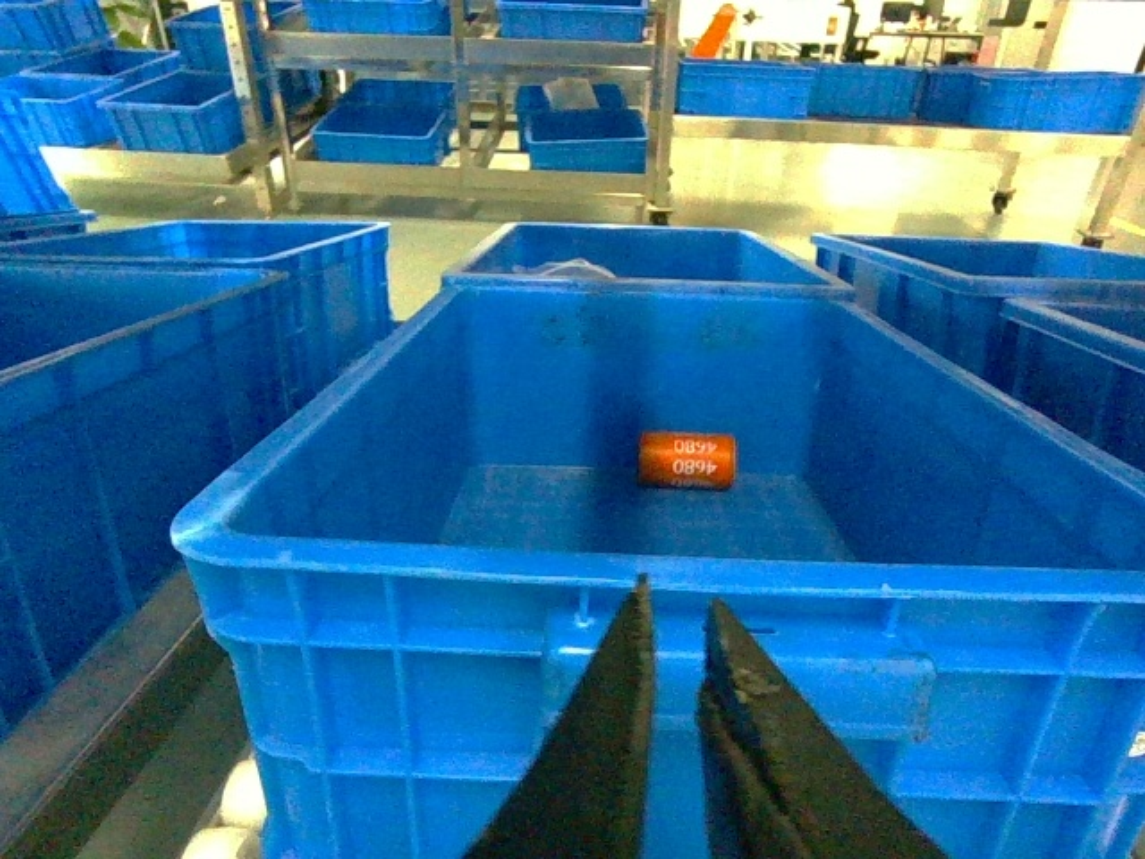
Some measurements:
how wide the orange cap at column 682, row 460 is, in millimeters? Leave out the unit.
Answer: 44
Tell me the actual length of the orange cap at column 682, row 460. (in millimeters) Leave out the unit.
Answer: 77
Checking: how far is the orange cap at column 682, row 460 from my camera right now, in millimeters? Leave out the unit.
Answer: 578
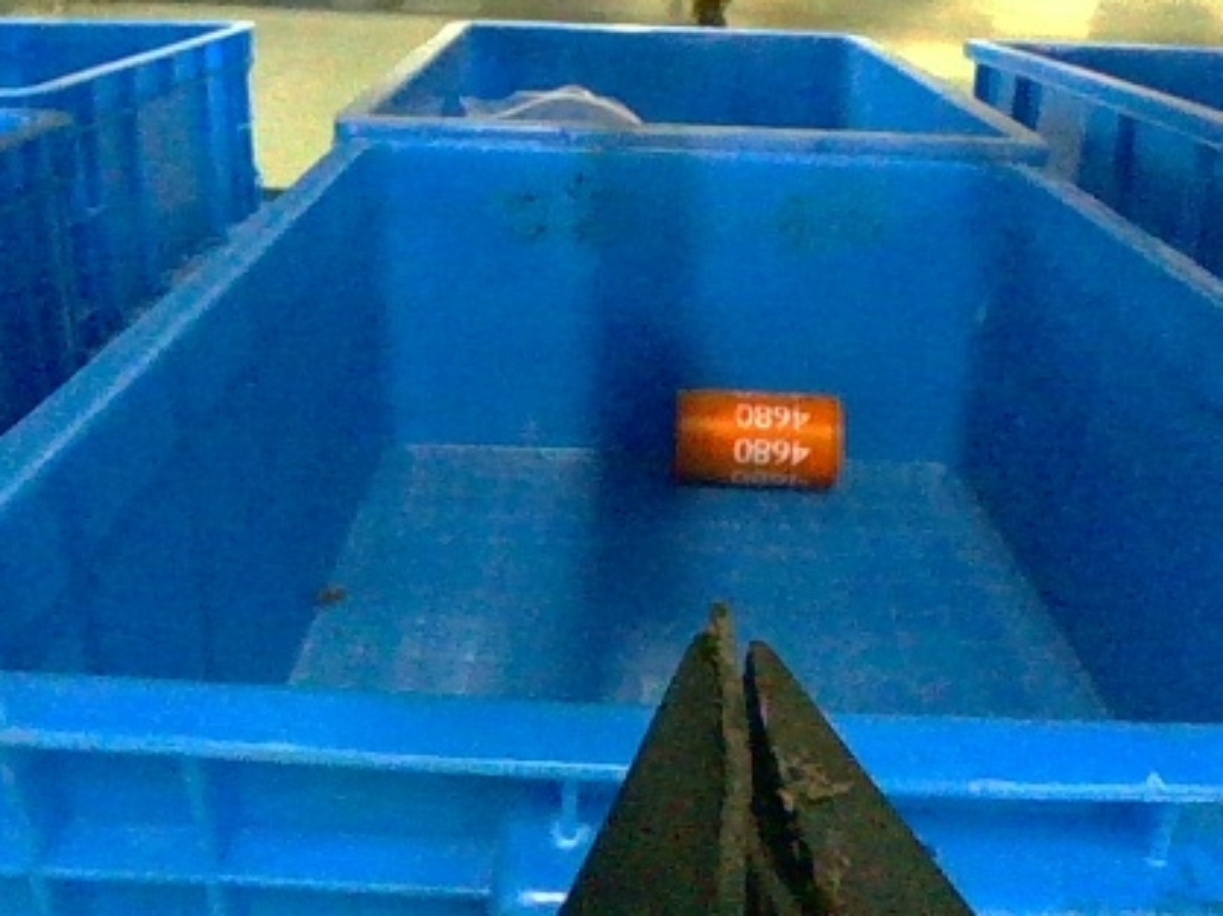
Checking: how far is the orange cap from my camera right now, in millimeters? Leave out the unit.
Answer: 548
